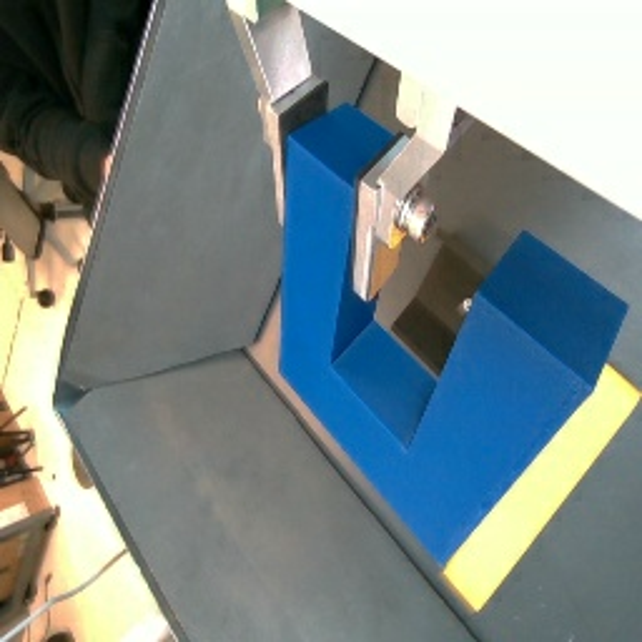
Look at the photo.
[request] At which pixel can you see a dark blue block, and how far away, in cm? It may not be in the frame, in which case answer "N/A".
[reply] [389, 379], 16.2 centimetres
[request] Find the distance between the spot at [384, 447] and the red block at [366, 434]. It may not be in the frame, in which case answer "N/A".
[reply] N/A
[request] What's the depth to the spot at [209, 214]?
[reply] 44.4 centimetres
